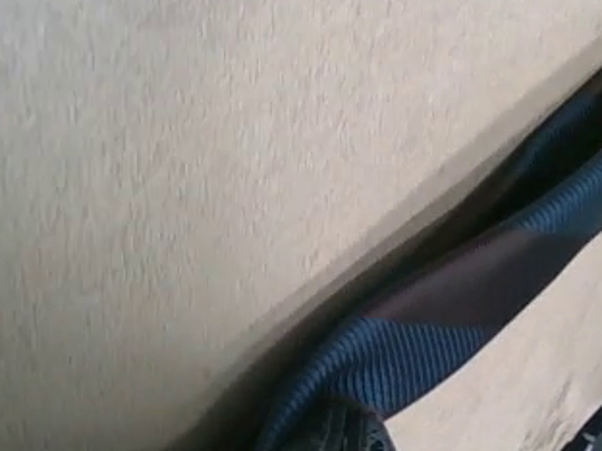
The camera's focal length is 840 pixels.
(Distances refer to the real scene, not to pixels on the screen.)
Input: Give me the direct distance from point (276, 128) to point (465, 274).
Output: 5.9 cm
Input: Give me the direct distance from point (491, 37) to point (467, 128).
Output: 1.7 cm
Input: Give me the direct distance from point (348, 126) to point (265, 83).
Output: 2.0 cm
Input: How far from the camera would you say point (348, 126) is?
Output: 12.3 cm
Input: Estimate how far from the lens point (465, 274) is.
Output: 15.5 cm
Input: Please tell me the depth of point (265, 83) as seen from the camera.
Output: 10.7 cm
